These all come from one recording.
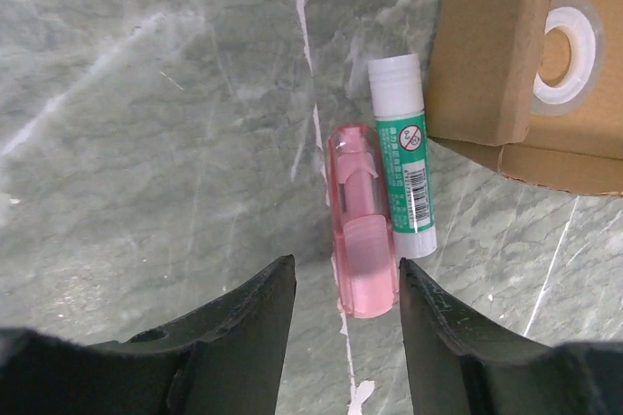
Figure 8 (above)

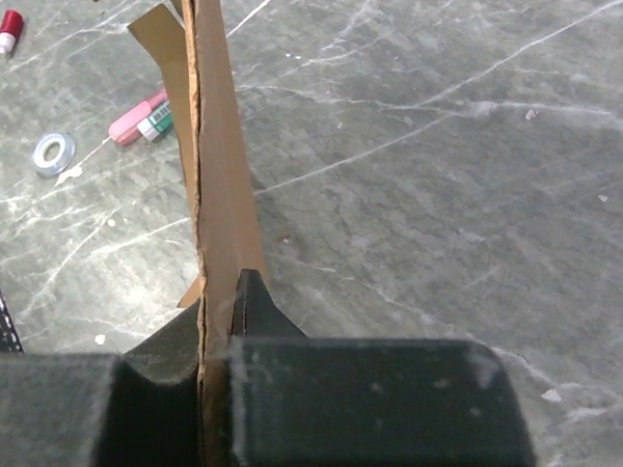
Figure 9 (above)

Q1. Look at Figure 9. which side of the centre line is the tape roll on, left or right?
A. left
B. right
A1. A

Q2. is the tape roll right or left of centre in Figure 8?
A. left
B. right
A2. B

